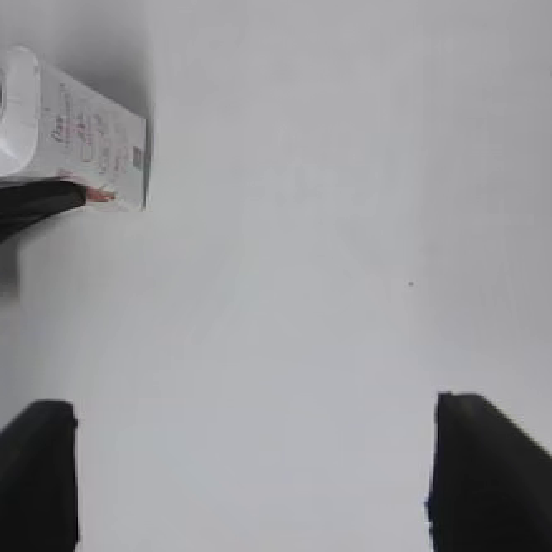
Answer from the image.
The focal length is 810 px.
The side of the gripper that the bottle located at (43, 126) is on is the left.
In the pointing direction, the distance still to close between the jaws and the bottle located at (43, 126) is 25 centimetres.
